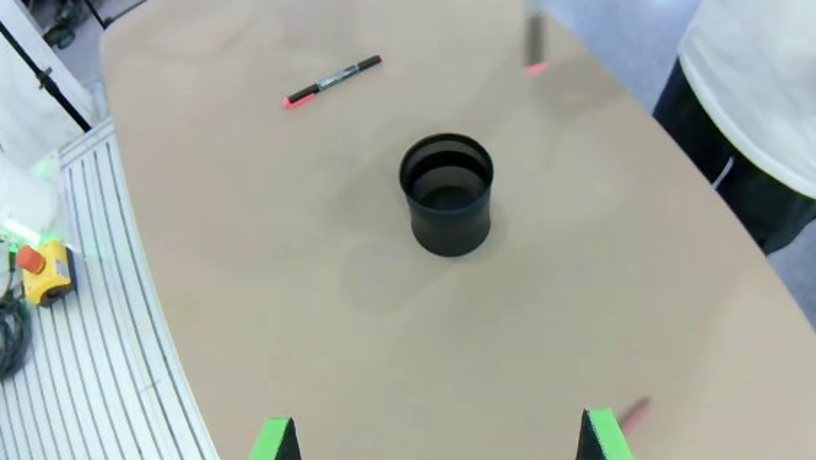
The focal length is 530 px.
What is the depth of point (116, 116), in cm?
64.5
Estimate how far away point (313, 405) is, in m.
0.49
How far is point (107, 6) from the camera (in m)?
2.16
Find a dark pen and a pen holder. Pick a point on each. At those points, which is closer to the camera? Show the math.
Dark pen: at (303, 96), depth ≈ 61.3 cm
Pen holder: at (448, 170), depth ≈ 49.6 cm
Compare the depths: 49.6 < 61.3
Answer: pen holder
